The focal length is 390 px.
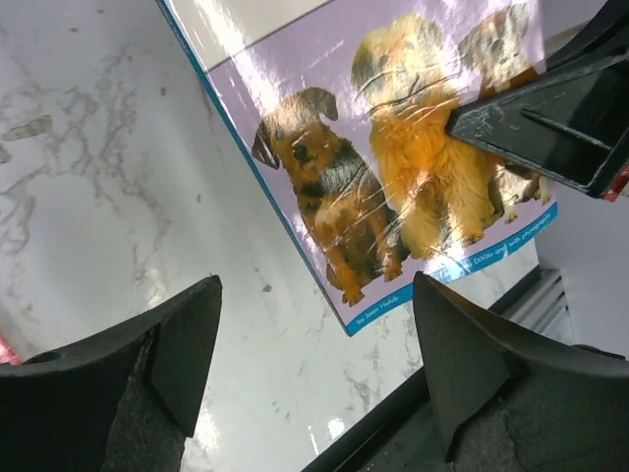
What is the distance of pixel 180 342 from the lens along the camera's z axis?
0.342ft

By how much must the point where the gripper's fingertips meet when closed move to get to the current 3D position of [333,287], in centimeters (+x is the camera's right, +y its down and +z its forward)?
(0.9, 0.7, 5.1)

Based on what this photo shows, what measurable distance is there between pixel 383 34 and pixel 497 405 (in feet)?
0.483

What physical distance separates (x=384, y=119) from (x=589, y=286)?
0.683m

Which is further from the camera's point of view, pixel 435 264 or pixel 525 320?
pixel 525 320

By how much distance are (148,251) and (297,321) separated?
0.439ft

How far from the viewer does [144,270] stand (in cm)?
25.4

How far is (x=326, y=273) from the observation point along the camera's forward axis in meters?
0.198

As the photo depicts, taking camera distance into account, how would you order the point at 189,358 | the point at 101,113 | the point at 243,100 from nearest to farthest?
the point at 189,358 < the point at 243,100 < the point at 101,113

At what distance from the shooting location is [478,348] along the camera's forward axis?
8.7cm

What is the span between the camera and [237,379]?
0.289 meters

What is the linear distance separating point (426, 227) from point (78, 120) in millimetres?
219

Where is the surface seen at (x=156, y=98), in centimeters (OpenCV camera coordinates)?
(-11.5, -9.7, 26.8)

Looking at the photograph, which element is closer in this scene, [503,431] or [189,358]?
[503,431]

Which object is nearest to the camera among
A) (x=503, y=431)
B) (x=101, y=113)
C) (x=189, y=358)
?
(x=503, y=431)

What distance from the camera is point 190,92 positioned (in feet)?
0.931

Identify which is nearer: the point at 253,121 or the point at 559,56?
the point at 253,121

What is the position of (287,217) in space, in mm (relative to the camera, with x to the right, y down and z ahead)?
(-15, -9, 181)

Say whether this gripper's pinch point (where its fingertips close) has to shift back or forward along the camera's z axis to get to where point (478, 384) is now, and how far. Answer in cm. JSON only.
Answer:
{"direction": "back", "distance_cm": 6.2}

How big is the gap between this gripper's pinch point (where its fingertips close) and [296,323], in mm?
187

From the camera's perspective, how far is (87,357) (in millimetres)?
74

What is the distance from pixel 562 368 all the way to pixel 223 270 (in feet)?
0.830

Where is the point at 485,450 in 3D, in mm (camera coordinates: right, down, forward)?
(36, 47, 84)

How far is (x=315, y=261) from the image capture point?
0.640 feet

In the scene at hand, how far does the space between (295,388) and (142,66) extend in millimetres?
271

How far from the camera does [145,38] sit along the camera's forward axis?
0.267 m

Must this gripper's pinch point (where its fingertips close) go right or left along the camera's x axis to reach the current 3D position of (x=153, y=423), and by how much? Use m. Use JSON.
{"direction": "left", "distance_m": 0.037}
